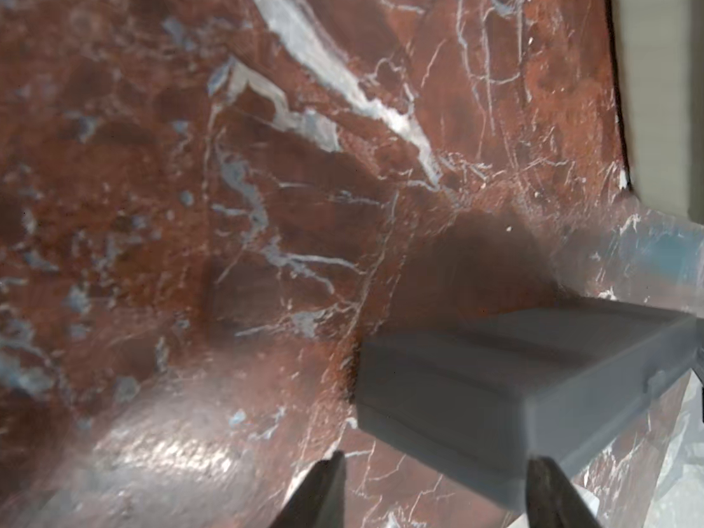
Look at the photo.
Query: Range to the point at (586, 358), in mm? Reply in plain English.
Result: The point at (586, 358) has a depth from the camera of 129 millimetres.
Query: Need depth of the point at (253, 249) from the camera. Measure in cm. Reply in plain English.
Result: The distance between the lens and the point at (253, 249) is 11.7 centimetres.
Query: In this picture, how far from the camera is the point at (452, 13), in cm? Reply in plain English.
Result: The distance between the lens and the point at (452, 13) is 13.6 centimetres.
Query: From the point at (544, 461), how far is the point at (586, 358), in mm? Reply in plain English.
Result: A straight line from the point at (544, 461) to the point at (586, 358) would be 58 millimetres long.
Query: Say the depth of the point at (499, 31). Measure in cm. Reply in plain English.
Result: Seen from the camera, the point at (499, 31) lies at a depth of 15.2 centimetres.
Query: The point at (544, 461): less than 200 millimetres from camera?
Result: Yes.
